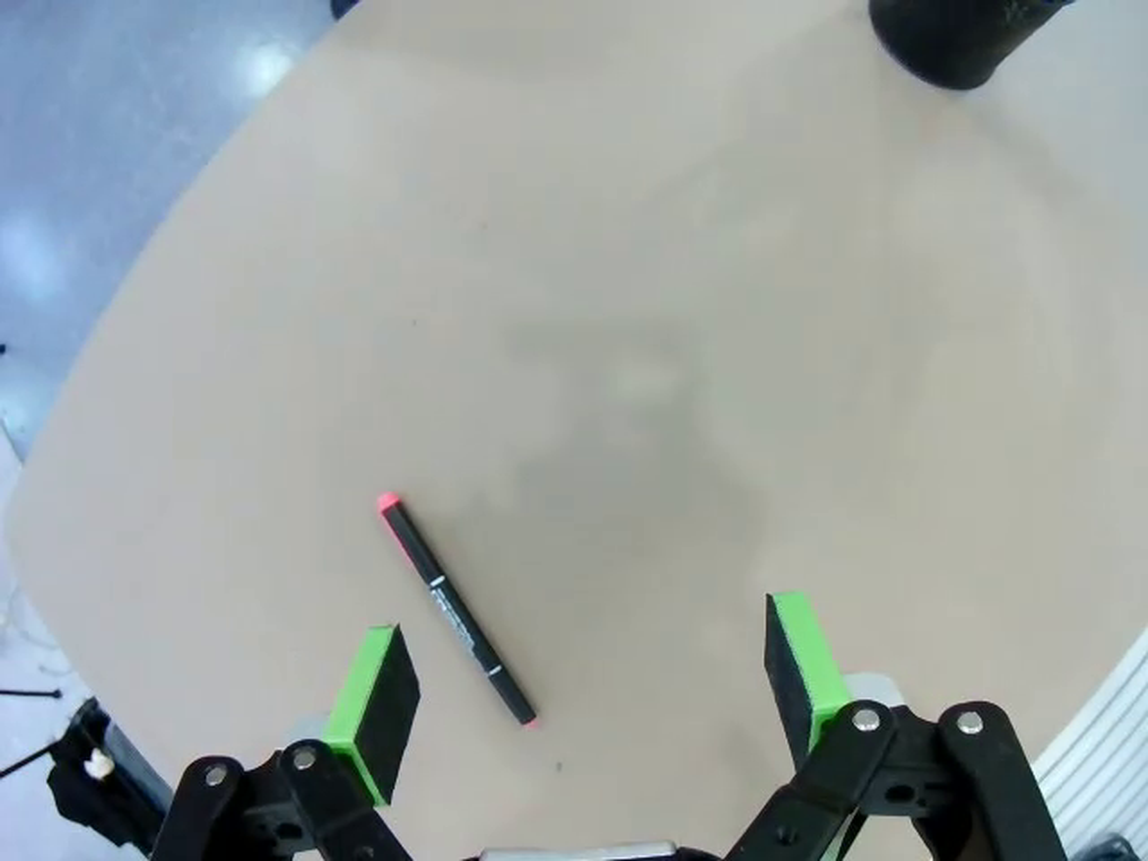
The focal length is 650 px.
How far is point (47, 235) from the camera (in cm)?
136.1
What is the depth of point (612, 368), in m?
0.302
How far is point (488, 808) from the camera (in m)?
0.323
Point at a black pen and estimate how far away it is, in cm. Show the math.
Position in the image: (458, 612)
Opposite edges: (383, 495), (529, 723)
Size in pixels = √((529 - 383)² + (723 - 495)²) = 271 px
True size ≈ 13.5 cm
Distance = focal length × true size / size in pixels = 650 × 13.5 / 271 = 32.4 cm
